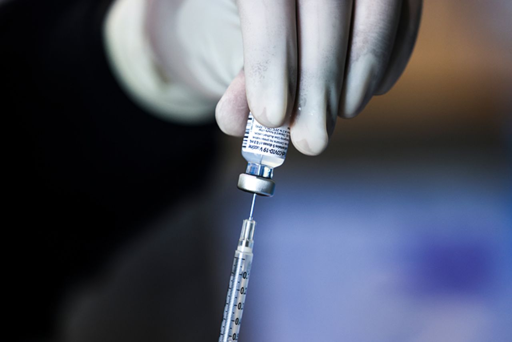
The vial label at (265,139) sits 10.1 in from the camera.
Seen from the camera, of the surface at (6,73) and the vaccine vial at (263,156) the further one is the surface at (6,73).
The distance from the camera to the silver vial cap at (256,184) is 10.1 in.
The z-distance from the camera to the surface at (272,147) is 10.1 in.
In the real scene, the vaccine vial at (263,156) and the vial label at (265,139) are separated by 0.3 in, point to point.
